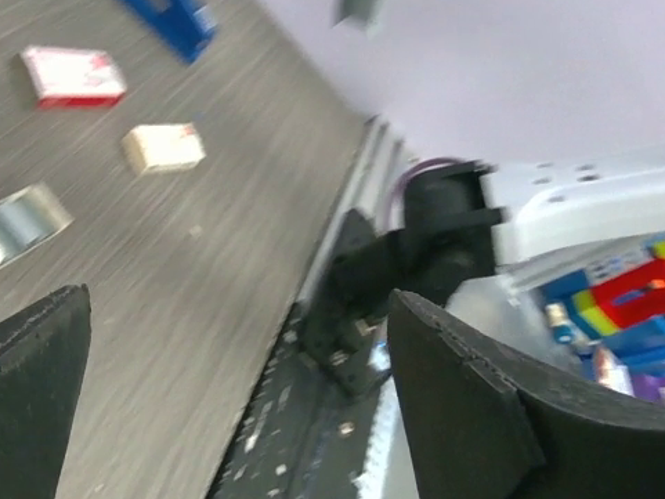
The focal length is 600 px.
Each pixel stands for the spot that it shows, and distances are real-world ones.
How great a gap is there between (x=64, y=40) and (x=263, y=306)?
248mm

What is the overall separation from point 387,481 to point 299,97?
1.288 ft

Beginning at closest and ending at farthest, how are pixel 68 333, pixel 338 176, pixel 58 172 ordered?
pixel 68 333, pixel 58 172, pixel 338 176

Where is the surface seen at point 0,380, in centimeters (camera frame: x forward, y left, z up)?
(8.9, 5.2, -2.1)

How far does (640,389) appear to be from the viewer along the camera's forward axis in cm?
85.9

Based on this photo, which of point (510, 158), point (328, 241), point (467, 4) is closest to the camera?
point (328, 241)

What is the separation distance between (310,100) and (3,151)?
0.384 m

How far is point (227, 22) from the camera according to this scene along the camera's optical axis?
60.2 cm

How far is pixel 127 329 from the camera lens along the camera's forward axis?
350 millimetres

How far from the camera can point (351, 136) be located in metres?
0.698

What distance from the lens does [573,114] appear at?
2.390 ft

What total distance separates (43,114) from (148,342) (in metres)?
0.166

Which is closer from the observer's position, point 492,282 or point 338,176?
point 338,176

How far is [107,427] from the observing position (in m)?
0.312

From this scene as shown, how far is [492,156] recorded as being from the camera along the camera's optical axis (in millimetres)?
784

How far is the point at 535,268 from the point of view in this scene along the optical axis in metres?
0.834

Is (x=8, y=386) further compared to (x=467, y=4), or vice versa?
(x=467, y=4)

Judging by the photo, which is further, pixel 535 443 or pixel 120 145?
pixel 120 145

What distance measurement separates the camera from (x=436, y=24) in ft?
2.274

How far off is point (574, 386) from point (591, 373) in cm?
80.4

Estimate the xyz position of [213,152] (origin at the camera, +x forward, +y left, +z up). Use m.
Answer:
(0.491, 0.100, 0.081)

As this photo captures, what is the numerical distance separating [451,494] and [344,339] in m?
0.385

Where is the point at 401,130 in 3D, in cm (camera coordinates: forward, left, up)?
(78.6, -8.7, 15.4)
